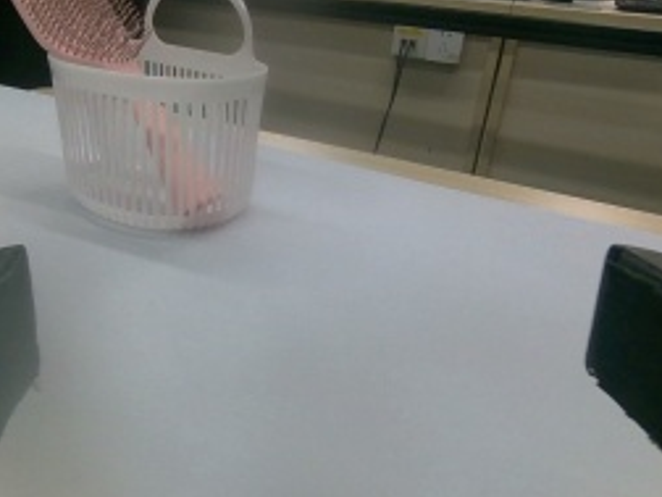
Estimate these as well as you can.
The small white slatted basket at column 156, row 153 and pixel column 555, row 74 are 132 cm apart.
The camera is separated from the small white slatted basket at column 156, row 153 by 31 cm.
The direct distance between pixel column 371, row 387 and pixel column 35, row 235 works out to 21 cm.
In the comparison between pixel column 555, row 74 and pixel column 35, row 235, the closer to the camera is pixel column 35, row 235.
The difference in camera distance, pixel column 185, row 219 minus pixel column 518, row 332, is 5 cm.
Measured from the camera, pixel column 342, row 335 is 27 cm away.
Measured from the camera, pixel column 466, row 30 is 140 cm away.
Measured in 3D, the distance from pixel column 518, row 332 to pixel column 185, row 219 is 19 cm.
